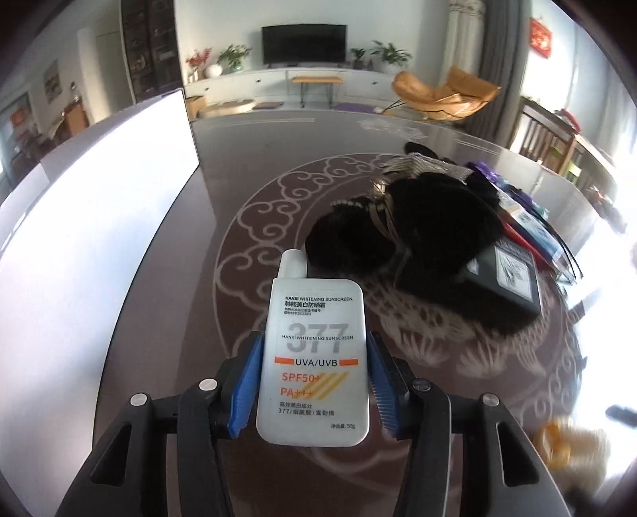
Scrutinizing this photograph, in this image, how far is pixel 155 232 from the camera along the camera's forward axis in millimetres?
184

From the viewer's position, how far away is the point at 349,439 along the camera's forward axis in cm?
8.4

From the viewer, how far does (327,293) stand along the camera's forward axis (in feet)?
0.398

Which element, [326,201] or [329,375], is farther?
[326,201]

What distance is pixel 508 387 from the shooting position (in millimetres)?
106

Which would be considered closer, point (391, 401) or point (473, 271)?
point (391, 401)

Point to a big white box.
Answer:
(99, 222)

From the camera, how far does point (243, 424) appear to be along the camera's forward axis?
0.239 feet

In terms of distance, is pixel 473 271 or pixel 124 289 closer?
pixel 473 271

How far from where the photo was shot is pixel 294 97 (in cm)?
204.9

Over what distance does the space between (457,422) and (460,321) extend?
3.56 inches

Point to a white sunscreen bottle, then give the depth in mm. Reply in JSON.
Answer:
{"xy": [313, 358], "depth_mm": 103}

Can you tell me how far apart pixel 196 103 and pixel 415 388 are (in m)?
2.801

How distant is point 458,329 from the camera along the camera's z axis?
13.4 cm

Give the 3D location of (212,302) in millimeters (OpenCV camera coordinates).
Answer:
(-62, 17, 145)

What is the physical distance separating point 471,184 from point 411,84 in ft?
6.644

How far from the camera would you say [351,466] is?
3.57 inches

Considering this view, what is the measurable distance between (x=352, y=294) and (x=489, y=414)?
0.084 meters

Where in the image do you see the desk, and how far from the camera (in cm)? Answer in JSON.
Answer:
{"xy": [167, 318], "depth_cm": 13.7}

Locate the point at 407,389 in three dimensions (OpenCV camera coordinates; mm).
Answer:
(33, 39, 74)
